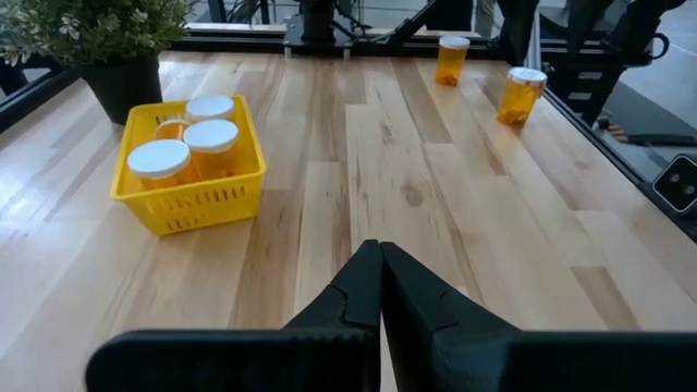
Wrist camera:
Input: distance camera the yellow basket seen at (192, 201)
Output: Estimated at 10.9 inches.
Input: When you look at this photo, can you tell me which of the two, the spot at pixel (440, 134) or the spot at pixel (196, 81), is positioned farther away from the camera that took it?
Output: It's the spot at pixel (196, 81).
Input: Which of these two is further from the camera: the spot at pixel (281, 25), the spot at pixel (296, 203)?
Output: My answer is the spot at pixel (281, 25).
Input: Does the spot at pixel (202, 146) lie beyond 20 inches of the camera?
Output: no
